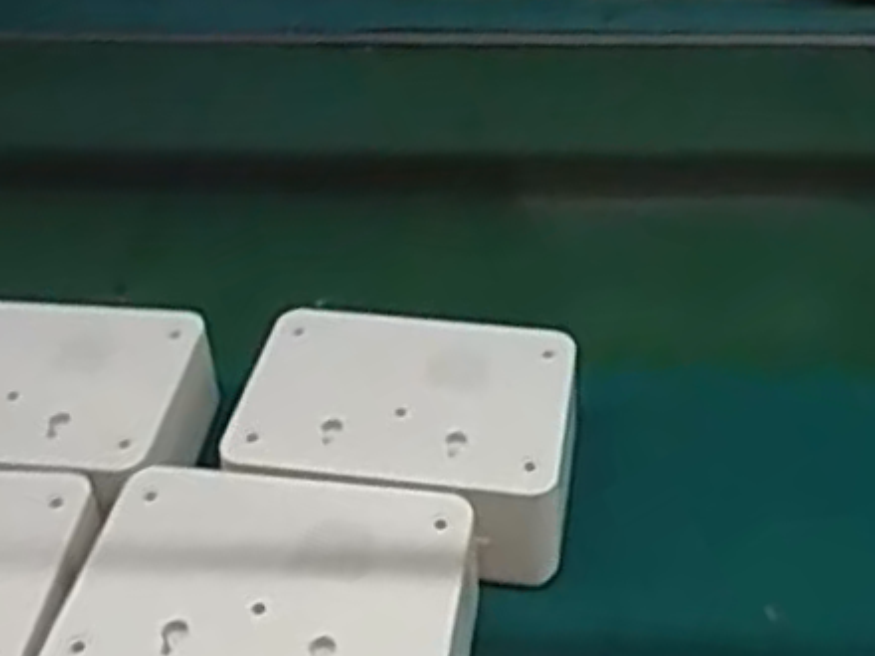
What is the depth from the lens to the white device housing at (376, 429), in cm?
54.2
